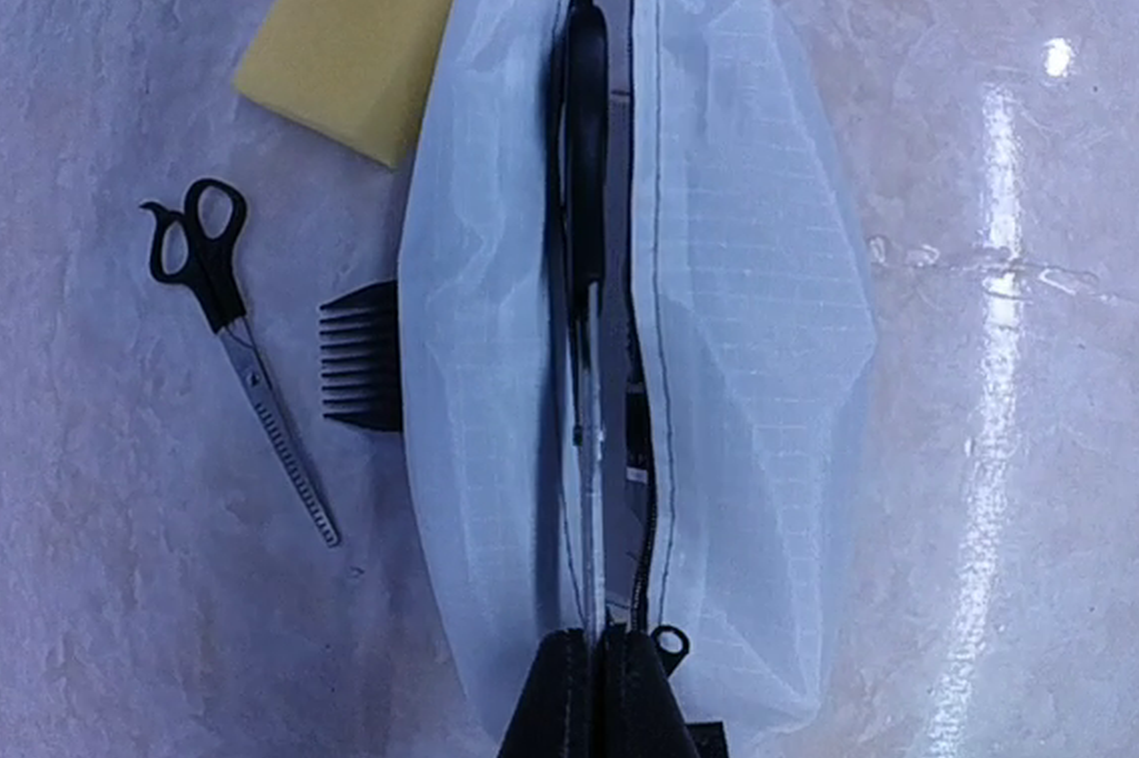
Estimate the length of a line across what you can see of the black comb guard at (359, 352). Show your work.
Real size ≈ 4.8 cm
Endpoints: (357, 290), (362, 429)
Size in the image = sqrt((362 - 357)^2 + (429 - 290)^2) = 139 px
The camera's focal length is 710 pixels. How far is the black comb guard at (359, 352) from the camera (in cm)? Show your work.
Depth = focal length * real size / size in the image = 710 * 4.8 / 139 = 24.5 cm
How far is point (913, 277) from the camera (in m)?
0.200
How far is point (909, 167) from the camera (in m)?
0.203
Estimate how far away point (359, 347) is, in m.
0.234
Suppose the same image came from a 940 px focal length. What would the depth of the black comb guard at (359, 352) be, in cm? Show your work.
Depth = focal length * real size / size in the image = 940 * 4.8 / 139 = 32.5 cm
